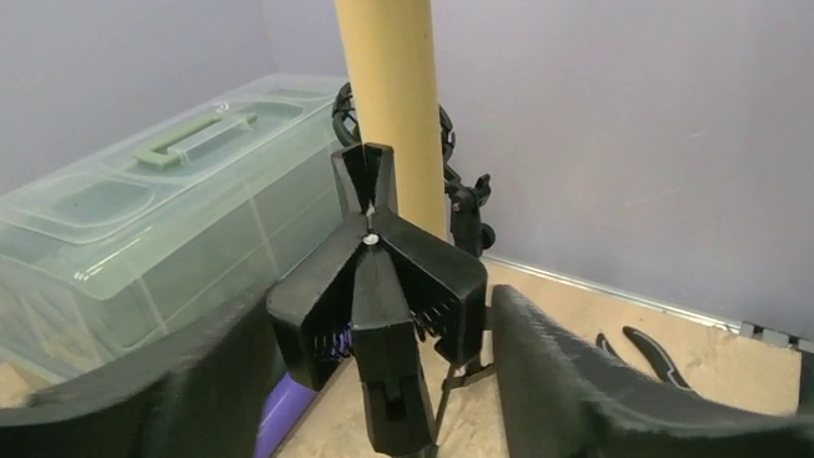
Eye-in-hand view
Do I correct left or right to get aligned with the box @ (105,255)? My answer: left.
